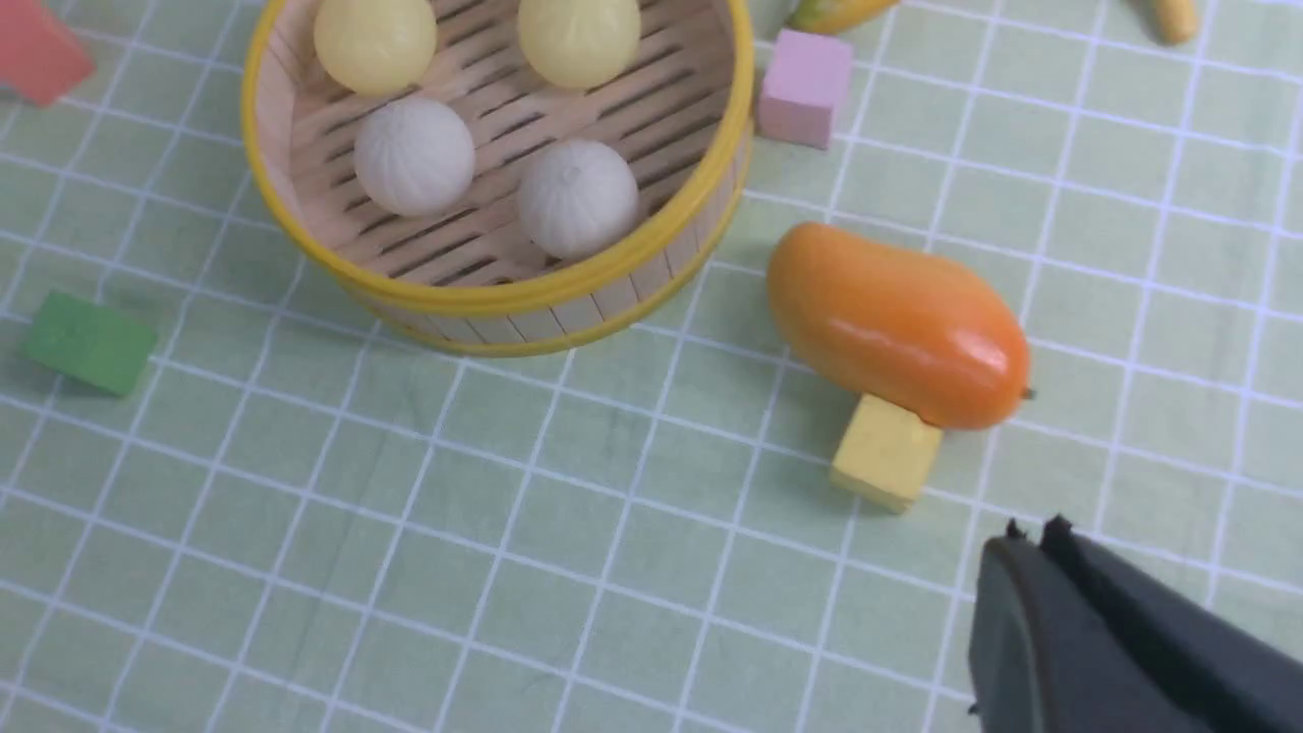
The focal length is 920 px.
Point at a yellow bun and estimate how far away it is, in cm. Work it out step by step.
Position in the image: (373, 34)
Endpoints: (316, 48), (435, 48)
Span in the image = 435 - 316 = 119 px
Actual span ≈ 5.3 cm
Distance from the camera = focal length · actual span / span in the image = 920 · 5.3 / 119 = 41.0 cm
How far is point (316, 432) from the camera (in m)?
0.43
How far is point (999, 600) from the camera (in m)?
0.10
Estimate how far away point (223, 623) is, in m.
0.41
